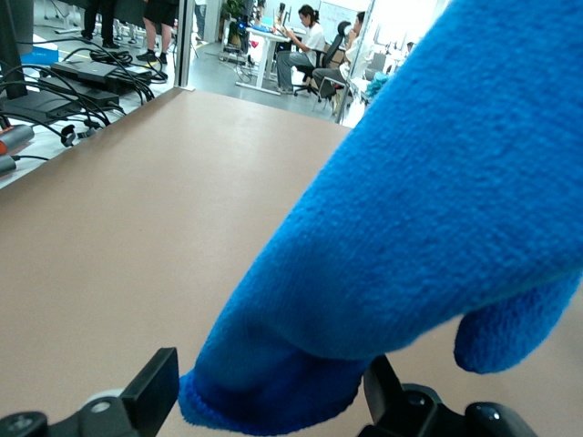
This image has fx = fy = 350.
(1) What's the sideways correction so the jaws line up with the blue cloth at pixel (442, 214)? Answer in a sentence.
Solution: Measured sideways from the fingers, the position of the blue cloth at pixel (442, 214) is 0.043 m to the right.
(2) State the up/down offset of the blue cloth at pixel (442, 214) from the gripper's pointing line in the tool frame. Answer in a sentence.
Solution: In the eye-in-hand camera, the up/down gap between the gripper's aim and the blue cloth at pixel (442, 214) is 0.071 m up.
